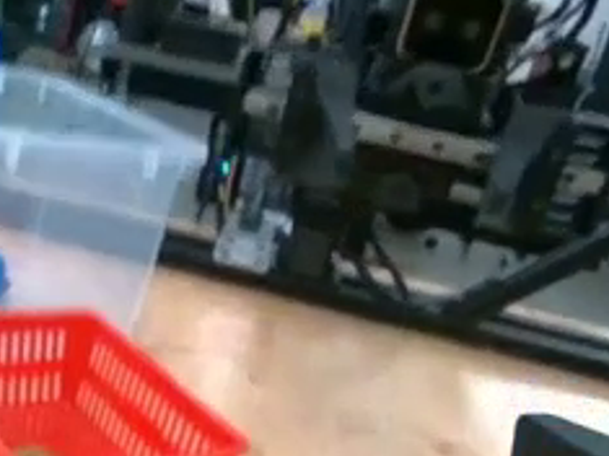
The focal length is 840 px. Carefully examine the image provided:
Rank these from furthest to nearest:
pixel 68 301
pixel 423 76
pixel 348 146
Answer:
pixel 68 301
pixel 423 76
pixel 348 146

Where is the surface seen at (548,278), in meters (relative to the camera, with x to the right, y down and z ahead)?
(0.198, 0.045, 0.755)

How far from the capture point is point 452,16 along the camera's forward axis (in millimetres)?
421

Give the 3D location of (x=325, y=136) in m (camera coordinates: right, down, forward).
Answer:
(0.007, -0.040, 0.384)

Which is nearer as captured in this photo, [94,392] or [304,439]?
[94,392]

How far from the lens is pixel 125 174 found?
0.470 metres

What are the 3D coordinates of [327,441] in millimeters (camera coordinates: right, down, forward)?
(13, 128, 506)

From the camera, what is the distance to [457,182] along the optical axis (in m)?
0.438

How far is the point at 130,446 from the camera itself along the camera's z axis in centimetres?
40.0

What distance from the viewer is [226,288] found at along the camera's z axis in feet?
2.371

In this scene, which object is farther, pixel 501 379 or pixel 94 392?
pixel 501 379

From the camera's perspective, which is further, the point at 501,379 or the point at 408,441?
the point at 501,379

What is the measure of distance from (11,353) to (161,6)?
75.7 centimetres

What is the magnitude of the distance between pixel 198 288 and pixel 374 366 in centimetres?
16.1

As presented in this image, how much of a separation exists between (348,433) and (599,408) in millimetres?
256

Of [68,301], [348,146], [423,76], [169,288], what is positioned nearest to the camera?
[348,146]

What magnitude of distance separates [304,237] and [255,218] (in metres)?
0.059

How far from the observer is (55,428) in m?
0.419

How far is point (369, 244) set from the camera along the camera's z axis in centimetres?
79.3

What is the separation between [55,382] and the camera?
1.423ft

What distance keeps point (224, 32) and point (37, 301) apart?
0.702m

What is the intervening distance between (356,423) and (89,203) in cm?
22.0

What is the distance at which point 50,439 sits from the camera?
1.340ft
